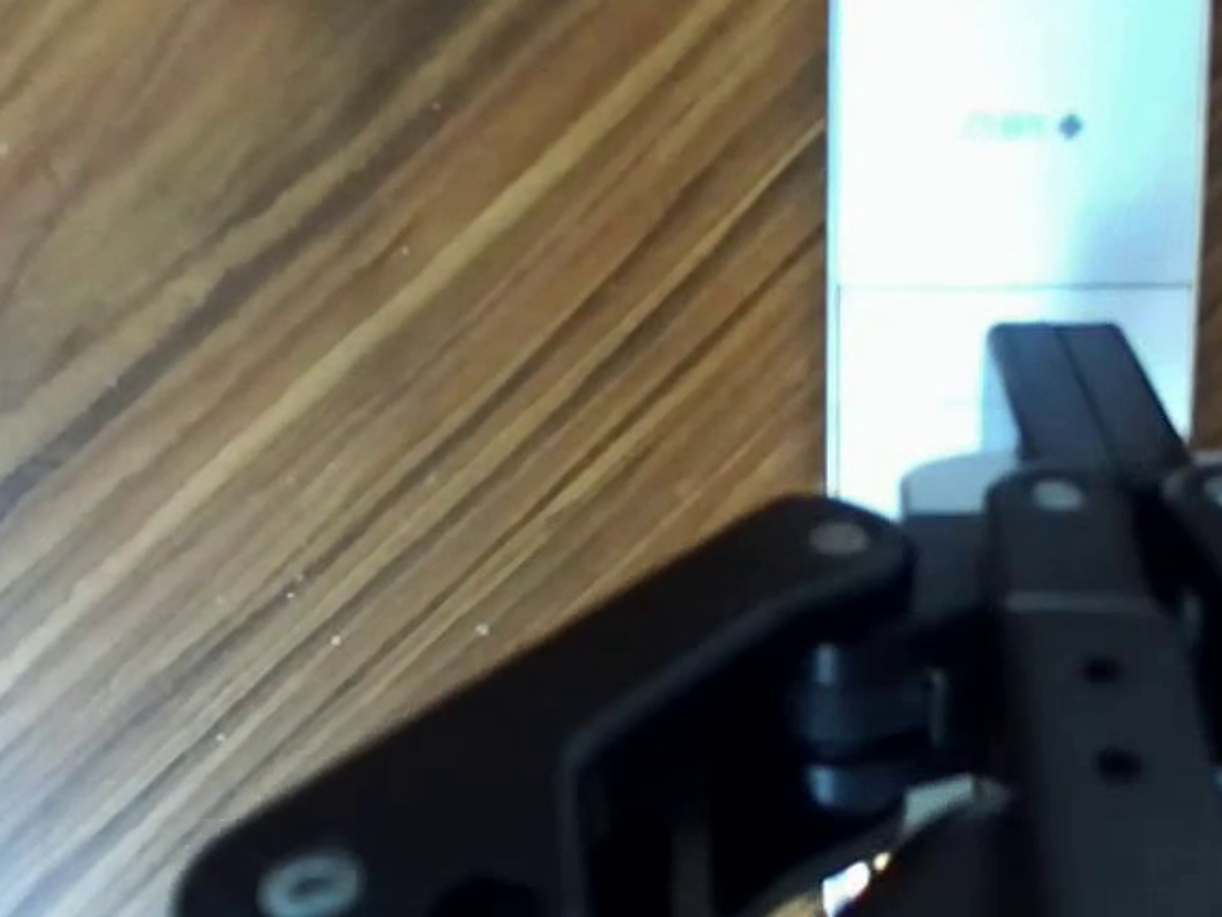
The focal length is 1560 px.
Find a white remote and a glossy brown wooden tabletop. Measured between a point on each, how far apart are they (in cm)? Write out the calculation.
White remote: at (1014, 195), depth ≈ 17.7 cm
Glossy brown wooden tabletop: at (148, 340), depth ≈ 19.3 cm
Difference in the image plane ≈ 10.6 cm
Depth difference = 19.3 − 17.7 = 1.6 cm
Total distance = √(difference in the image plane² + depth difference²) = √(10.6² + 1.6²) = 10.7 cm
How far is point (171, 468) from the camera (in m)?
0.195
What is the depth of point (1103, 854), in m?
0.079
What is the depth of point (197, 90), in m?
0.189
